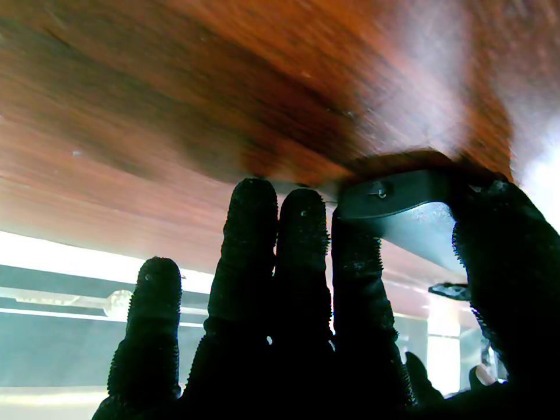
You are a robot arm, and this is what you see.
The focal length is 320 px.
(1) Quick one: depth of pixel column 371, row 128, in metres?
Solution: 0.078 m
(2) Looking at this photo, what's the depth of pixel column 279, row 194, in metres?
Solution: 0.124 m
(3) the depth at pixel column 393, row 92, in metres?
Solution: 0.065 m
(4) Range to pixel column 199, row 90, in metres?
Solution: 0.075 m
(5) Depth to pixel column 313, row 224, please. In metres, please.
Solution: 0.098 m
(6) Need depth of pixel column 449, row 241 from the camera. In metres, please.
Solution: 0.104 m
(7) Pixel column 35, row 149 — depth, in metres?
Solution: 0.124 m
